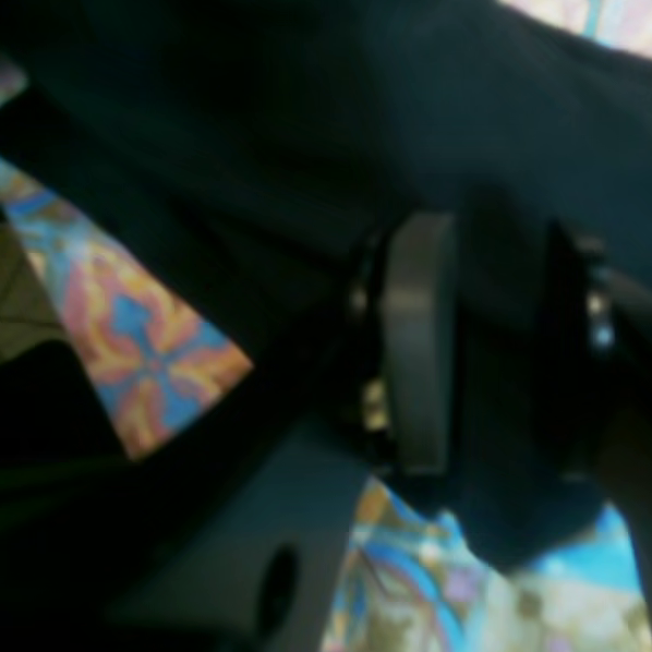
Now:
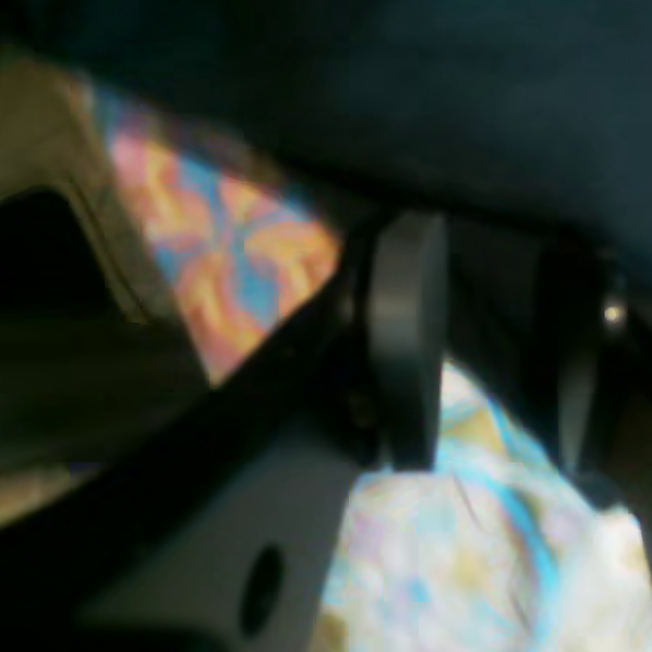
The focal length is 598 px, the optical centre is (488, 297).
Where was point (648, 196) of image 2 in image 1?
[477, 286]
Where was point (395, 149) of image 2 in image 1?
[272, 279]
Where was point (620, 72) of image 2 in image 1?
[443, 193]
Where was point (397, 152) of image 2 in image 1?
[273, 280]
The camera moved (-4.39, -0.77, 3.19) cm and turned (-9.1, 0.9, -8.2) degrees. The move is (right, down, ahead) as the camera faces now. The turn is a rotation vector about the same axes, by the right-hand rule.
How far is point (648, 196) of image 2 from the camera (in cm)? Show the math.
Same point in image 1: (477, 286)
Lens distortion: small
Without the rotation = (477, 286) rotated by (9.1, -0.9, 8.2) degrees = (476, 188)
Disparity in x = 476 - 648 = -172 px
Pixels from centre = 476 - 488 = -12 px
Depth = (focal length · move right - pixels from centre · move ahead) / disparity = (598 · (-4.39) - (-12) · 3.19) / (-172) = (-2625.22 - (-38.28)) / (-172) = -2586.94 / (-172) = 15.0 cm
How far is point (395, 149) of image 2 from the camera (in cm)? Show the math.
Same point in image 1: (272, 279)
Lens distortion: small
Without the rotation = (272, 279) rotated by (9.1, -0.9, 8.2) degrees = (268, 150)
Disparity in x = 268 - 395 = -127 px
Pixels from centre = 268 - 488 = -220 px
Depth = (focal length · move right - pixels from centre · move ahead) / disparity = (598 · (-4.39) - (-220) · 3.19) / (-127) = (-2625.22 - (-701.8)) / (-127) = -1923.42 / (-127) = 15.1 cm
